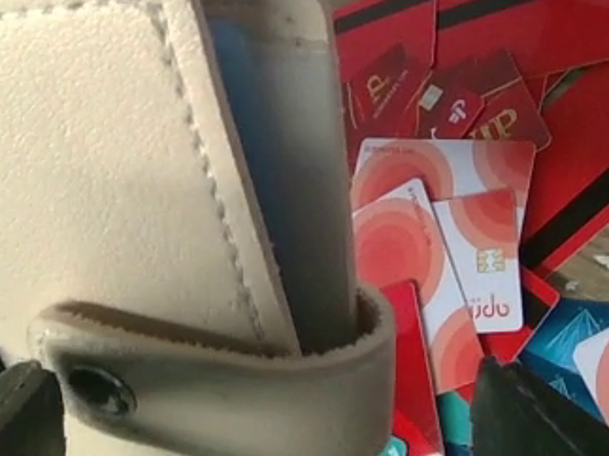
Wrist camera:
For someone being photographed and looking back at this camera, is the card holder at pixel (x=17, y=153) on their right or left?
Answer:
right
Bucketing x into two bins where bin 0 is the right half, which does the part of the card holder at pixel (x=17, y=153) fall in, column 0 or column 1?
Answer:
column 1
